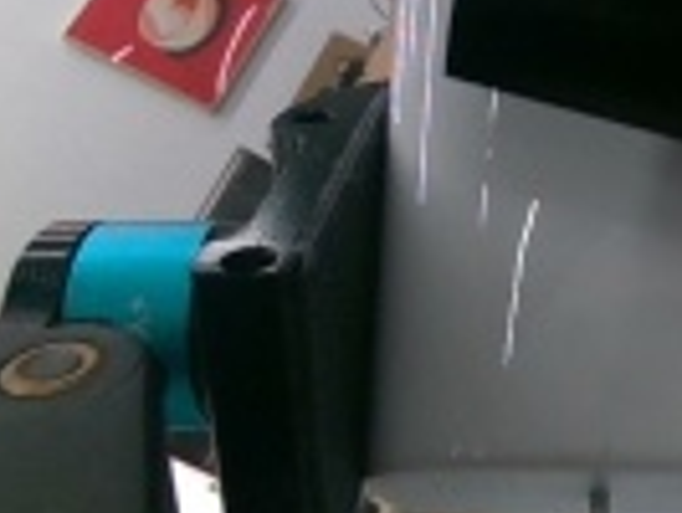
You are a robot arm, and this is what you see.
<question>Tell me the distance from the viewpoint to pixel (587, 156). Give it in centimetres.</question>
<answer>Approximately 8.4cm</answer>
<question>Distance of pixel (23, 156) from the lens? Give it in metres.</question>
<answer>Approximately 3.336m</answer>
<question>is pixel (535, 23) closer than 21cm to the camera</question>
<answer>Yes</answer>
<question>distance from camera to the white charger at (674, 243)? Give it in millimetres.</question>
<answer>Approximately 80mm</answer>
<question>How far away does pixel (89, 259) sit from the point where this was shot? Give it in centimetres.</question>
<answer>Approximately 8.0cm</answer>
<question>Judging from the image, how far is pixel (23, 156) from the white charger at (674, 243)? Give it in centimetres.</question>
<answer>Approximately 338.6cm</answer>
